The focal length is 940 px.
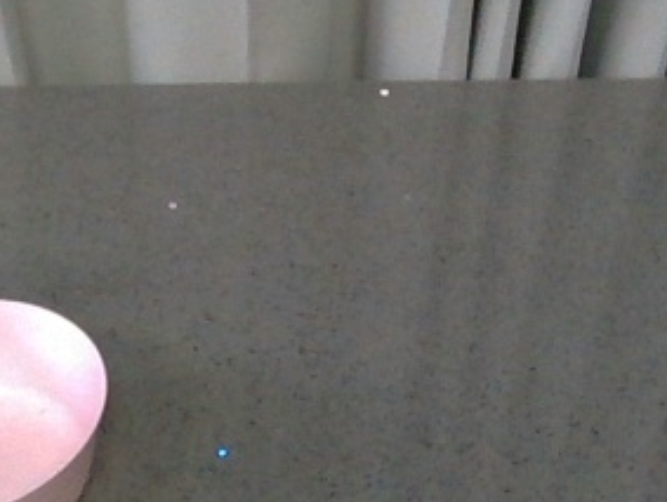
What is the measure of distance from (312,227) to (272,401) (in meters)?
0.153

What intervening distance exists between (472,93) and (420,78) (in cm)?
4.6

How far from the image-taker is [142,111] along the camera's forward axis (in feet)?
2.284

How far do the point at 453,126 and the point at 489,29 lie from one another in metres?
0.079

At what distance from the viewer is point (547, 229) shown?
0.575 metres

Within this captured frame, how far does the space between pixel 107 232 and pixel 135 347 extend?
0.112 meters

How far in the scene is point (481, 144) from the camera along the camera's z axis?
66.6 cm

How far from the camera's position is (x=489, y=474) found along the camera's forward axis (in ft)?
1.339

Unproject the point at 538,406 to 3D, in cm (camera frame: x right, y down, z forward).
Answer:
(9.2, 7.1, 44.5)

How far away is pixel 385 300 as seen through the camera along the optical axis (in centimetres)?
50.7

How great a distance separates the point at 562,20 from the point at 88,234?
1.253ft

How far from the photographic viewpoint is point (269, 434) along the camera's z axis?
41.8cm

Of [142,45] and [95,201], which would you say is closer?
[95,201]

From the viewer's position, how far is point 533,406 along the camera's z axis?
444 mm

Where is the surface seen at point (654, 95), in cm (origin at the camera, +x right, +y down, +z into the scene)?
(24.4, -12.0, 74.8)

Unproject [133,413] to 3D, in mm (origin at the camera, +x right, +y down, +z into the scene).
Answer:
(-91, 74, 423)

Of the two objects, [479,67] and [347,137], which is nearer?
[347,137]

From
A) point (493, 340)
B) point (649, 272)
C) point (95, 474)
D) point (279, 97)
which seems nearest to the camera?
point (95, 474)

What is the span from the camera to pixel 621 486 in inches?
16.05

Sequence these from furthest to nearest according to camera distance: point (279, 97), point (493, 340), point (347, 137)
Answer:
1. point (279, 97)
2. point (347, 137)
3. point (493, 340)

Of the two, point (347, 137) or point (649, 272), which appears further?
point (347, 137)

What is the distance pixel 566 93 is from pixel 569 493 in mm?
418

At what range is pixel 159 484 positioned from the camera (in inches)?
15.34
